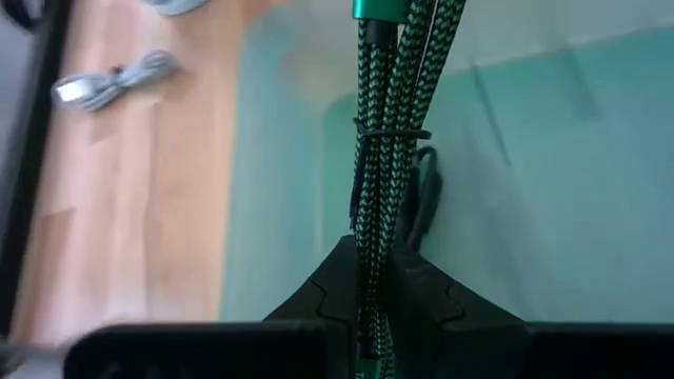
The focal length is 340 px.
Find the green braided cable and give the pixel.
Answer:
[388,158]

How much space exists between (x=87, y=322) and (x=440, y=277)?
25.8cm

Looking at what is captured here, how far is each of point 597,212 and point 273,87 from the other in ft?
0.634

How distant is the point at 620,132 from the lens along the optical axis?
0.149 m

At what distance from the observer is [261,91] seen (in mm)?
232

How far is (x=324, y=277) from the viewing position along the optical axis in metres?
0.076

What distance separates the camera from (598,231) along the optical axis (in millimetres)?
142

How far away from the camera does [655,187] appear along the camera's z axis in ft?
0.455

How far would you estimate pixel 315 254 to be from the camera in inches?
7.26

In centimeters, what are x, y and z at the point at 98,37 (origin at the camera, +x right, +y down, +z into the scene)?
(-23.5, -15.1, 32.8)

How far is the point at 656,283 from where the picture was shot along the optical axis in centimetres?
13.0

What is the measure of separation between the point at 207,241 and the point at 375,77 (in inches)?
6.68

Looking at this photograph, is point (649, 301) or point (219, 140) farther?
point (219, 140)

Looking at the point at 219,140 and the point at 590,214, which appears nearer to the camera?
the point at 590,214

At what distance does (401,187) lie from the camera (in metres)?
0.090

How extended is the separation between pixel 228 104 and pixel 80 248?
0.514 ft

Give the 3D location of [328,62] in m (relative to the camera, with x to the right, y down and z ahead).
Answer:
(-0.008, -0.083, 0.218)

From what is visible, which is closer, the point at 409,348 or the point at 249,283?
the point at 409,348
